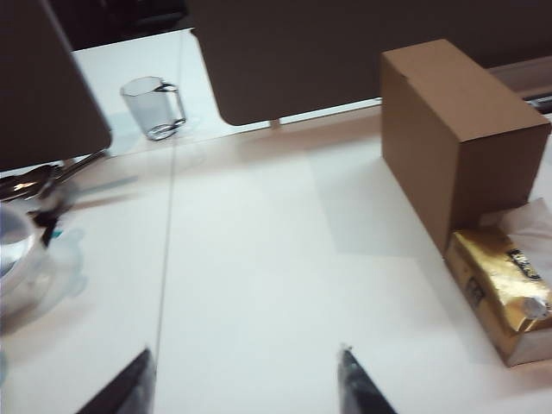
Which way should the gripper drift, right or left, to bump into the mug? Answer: Left.
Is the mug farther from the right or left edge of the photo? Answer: Right.
